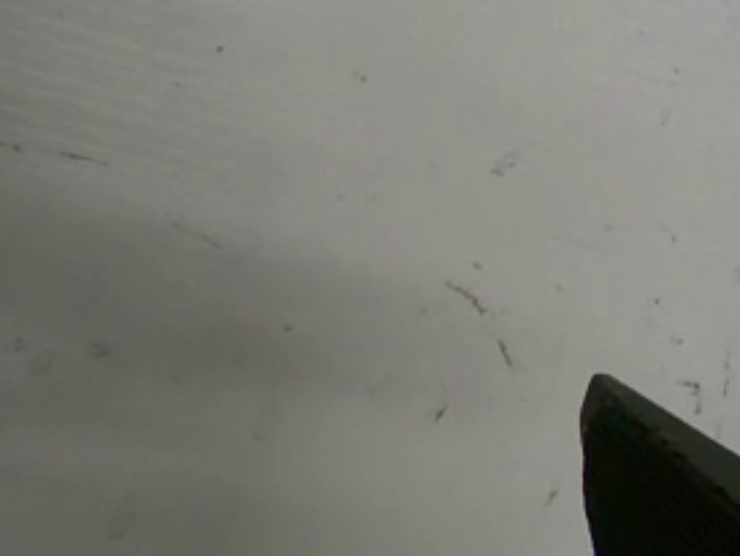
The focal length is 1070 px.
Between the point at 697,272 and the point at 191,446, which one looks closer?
the point at 191,446

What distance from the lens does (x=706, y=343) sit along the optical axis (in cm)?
33.1

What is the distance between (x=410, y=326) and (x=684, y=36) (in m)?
0.109

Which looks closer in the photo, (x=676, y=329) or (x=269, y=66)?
(x=269, y=66)

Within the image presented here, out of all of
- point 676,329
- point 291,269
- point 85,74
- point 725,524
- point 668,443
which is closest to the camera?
point 725,524

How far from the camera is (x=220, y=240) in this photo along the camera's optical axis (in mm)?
276

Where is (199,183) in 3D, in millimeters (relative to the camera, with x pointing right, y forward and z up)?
(-44, 269, 24)

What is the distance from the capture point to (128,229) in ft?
0.879

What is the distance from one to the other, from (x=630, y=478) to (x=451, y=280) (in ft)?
0.582

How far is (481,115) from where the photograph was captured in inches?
11.19

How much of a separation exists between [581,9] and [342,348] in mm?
111

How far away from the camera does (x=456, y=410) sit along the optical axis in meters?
0.313

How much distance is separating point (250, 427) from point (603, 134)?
5.01 inches

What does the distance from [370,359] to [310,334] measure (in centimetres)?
2.0

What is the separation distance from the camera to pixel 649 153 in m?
0.303

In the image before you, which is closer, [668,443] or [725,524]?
[725,524]

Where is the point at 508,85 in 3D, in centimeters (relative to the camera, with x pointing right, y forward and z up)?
(3.6, 28.4, 5.1)

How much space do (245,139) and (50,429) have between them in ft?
0.307

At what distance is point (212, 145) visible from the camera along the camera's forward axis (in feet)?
0.875

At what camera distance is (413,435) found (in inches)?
12.29

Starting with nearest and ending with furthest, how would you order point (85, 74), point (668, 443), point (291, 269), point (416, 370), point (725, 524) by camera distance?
point (725, 524)
point (668, 443)
point (85, 74)
point (291, 269)
point (416, 370)

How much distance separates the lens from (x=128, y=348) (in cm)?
27.9

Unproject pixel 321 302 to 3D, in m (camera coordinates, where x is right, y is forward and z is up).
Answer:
(-0.013, 0.290, -0.007)
